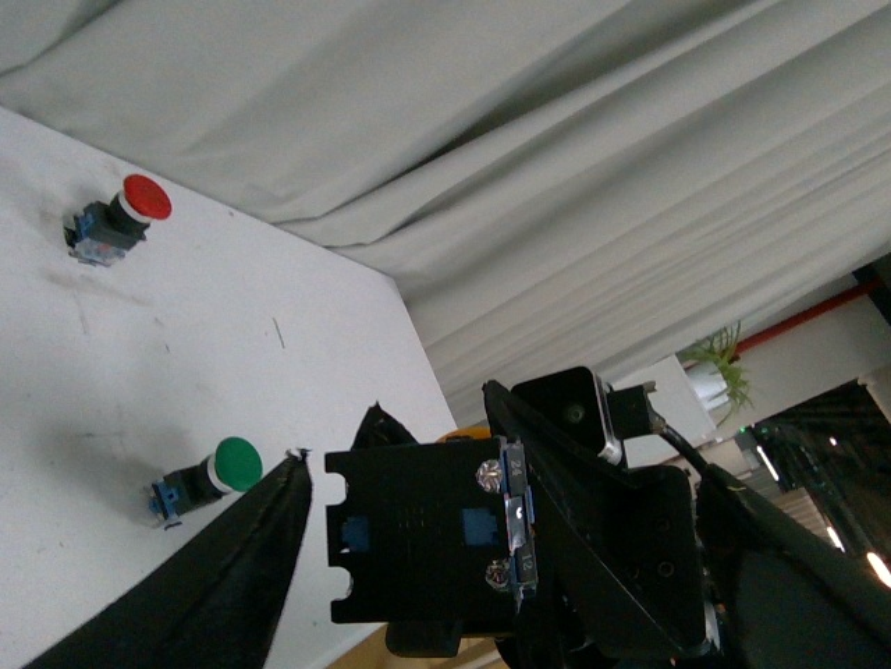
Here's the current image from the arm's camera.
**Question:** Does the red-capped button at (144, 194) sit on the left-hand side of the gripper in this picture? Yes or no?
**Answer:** Yes.

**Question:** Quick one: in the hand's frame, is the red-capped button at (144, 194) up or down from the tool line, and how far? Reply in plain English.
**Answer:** Move the gripper 4 cm down.

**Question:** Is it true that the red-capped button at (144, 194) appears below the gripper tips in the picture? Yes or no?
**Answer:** No.

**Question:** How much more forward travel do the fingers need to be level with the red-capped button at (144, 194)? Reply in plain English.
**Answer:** 33 cm.

